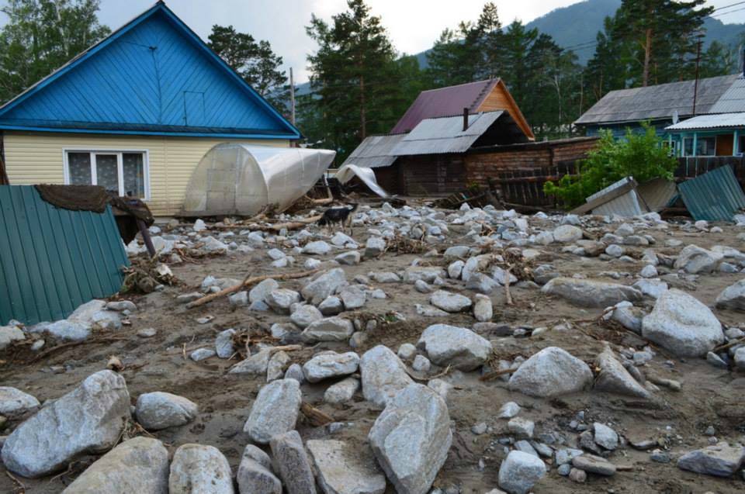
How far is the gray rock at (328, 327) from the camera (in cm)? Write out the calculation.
Edge pixels: (302, 331), (353, 330)
Real size ≈ 35.6 cm
Size in the image = sqrt((353 - 302)^2 + (331 - 330)^2) = 51 px
Focal length ≈ 590 px
Distance from the camera = focal length * real size / size in the image = 590 * 35.6 / 51 = 411.8 cm
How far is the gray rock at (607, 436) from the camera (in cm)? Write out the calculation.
Edge pixels: (592, 428), (618, 445)
Real size ≈ 14.4 cm
Size in the image = sqrt((618 - 592)^2 + (445 - 428)^2) = 31 px
Distance from the camera = focal length * real size / size in the image = 590 * 14.4 / 31 = 274.1 cm
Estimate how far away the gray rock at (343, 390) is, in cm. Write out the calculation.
Edge pixels: (323, 399), (359, 383)
Real size ≈ 21.2 cm
Size in the image = sqrt((359 - 323)^2 + (399 - 383)^2) = 39 px
Distance from the camera = focal length * real size / size in the image = 590 * 21.2 / 39 = 320.7 cm
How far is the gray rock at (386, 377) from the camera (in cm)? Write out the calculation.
Edge pixels: (362, 355), (396, 394)
Real size ≈ 28.5 cm
Size in the image = sqrt((396 - 362)^2 + (394 - 355)^2) = 52 px
Distance from the camera = focal length * real size / size in the image = 590 * 28.5 / 52 = 323.4 cm
